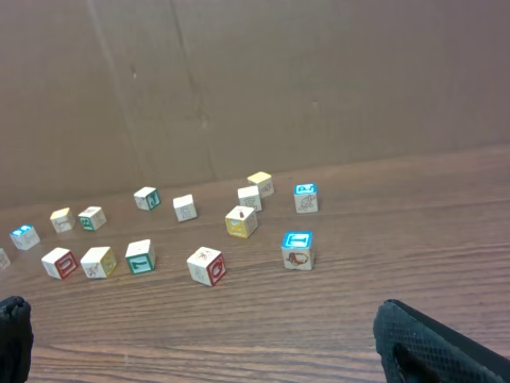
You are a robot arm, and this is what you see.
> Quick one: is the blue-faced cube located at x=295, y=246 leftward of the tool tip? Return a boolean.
False
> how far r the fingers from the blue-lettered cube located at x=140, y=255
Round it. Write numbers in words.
Thirty-five centimetres
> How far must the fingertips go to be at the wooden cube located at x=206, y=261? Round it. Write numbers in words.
Thirty centimetres
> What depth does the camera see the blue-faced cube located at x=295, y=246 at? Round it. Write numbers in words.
Thirty-seven centimetres
